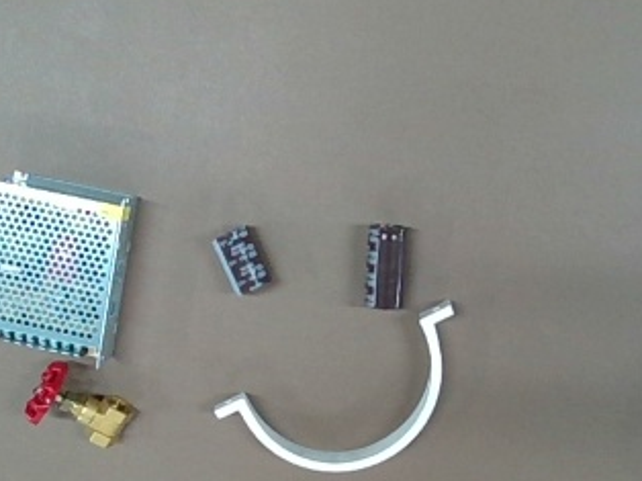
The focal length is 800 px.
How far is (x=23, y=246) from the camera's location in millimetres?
589

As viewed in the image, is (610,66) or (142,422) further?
(142,422)

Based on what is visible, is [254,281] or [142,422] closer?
[254,281]

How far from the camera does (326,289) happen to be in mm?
615

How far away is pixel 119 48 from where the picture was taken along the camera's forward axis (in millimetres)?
605

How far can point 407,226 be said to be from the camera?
606 millimetres

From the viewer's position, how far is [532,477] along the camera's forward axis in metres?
0.62

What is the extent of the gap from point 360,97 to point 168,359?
0.825ft

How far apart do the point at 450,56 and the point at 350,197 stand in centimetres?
12.6

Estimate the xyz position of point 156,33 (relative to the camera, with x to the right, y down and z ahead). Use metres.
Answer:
(-0.122, -0.152, 0.603)

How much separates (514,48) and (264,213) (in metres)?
0.22

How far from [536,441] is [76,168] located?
41.8 cm

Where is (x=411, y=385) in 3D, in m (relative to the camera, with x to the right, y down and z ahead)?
(0.072, 0.115, 0.618)

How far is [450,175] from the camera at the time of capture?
60.2 cm

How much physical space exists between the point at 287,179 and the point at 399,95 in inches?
4.10

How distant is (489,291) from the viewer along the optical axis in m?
0.61

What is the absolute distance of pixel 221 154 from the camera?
60.9 centimetres

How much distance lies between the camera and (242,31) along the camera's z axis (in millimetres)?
600

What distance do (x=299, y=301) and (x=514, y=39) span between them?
0.25 metres

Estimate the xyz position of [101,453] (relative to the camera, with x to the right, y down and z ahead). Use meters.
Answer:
(-0.180, 0.174, 0.636)
